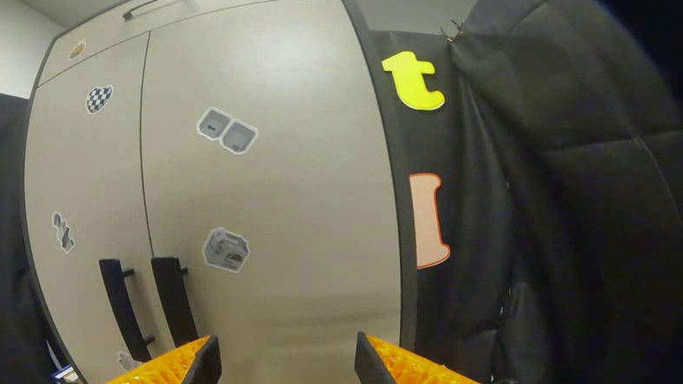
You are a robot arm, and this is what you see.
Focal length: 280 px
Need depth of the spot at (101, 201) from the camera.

Its depth is about 21.8 cm.

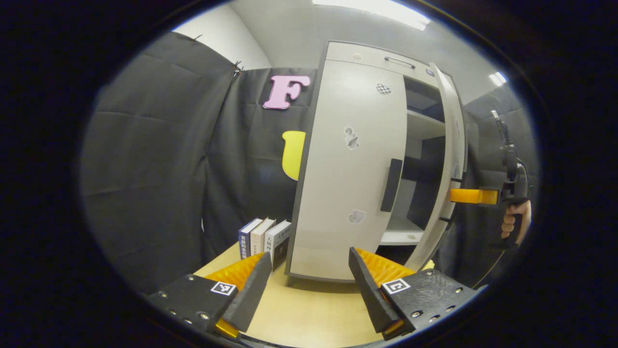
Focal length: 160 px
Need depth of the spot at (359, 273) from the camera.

Its depth is about 10.0 cm.

